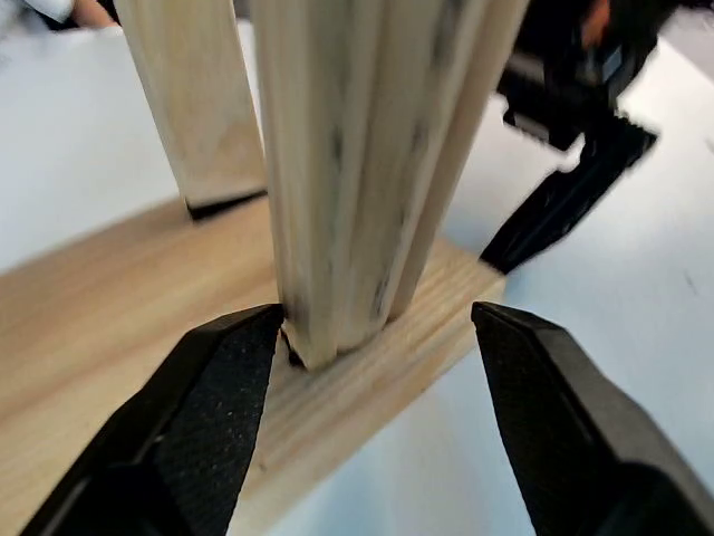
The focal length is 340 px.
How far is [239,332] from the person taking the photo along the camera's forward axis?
74 mm

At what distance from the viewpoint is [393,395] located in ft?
0.38

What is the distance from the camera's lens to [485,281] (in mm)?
140

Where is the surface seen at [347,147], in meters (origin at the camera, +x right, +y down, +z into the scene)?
(-0.004, -0.026, 0.063)

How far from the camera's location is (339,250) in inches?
3.18

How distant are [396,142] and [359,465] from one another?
0.309 ft

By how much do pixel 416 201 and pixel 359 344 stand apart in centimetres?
6.0

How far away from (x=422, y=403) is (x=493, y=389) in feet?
0.13

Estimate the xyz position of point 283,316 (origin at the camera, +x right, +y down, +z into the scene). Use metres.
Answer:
(-0.026, 0.008, 0.103)

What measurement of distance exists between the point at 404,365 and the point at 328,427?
3.2 cm

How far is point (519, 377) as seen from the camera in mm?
71

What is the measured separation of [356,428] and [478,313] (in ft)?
0.18

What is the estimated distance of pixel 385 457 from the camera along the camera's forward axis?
10.8 centimetres

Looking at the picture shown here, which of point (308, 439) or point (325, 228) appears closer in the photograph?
point (325, 228)

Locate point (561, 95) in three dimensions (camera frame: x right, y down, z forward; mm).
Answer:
(82, -81, 142)

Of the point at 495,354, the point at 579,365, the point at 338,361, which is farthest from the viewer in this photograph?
the point at 338,361

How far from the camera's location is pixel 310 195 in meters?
0.07

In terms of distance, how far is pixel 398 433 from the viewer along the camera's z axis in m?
0.11

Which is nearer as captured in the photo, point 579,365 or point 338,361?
point 579,365

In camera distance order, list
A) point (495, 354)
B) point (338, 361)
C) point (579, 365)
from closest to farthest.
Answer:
point (579, 365)
point (495, 354)
point (338, 361)

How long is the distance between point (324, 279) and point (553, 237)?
97 millimetres

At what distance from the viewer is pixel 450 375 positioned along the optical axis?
0.12 metres

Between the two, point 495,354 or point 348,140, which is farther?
point 495,354
